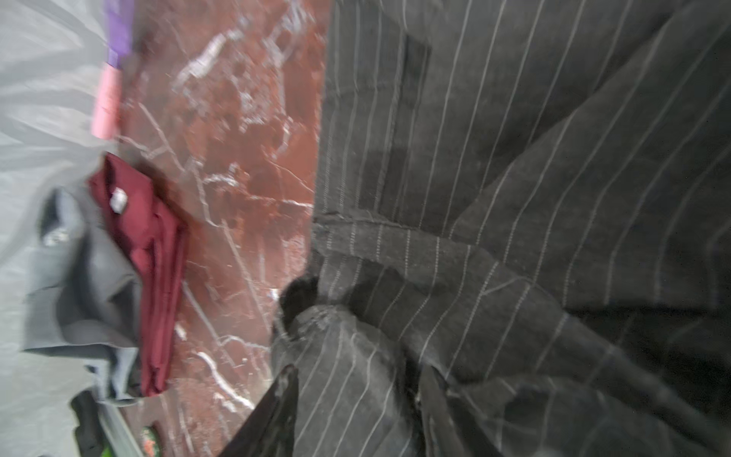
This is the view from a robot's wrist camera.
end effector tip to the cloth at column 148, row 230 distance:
298 mm
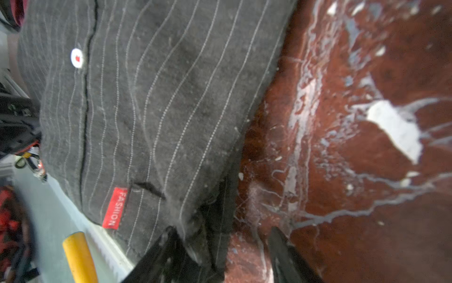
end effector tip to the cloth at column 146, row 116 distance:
75 mm
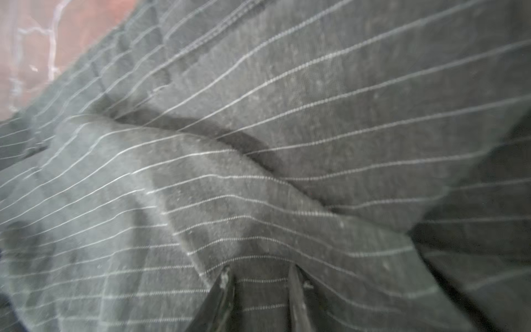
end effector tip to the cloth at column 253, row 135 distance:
66 mm
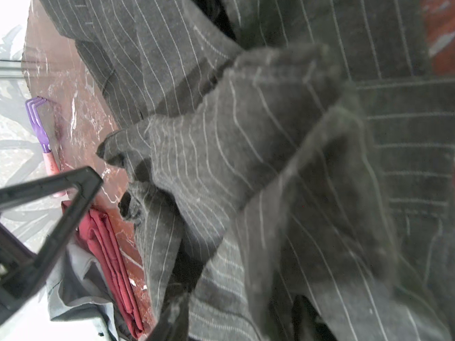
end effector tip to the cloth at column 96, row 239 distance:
398 mm
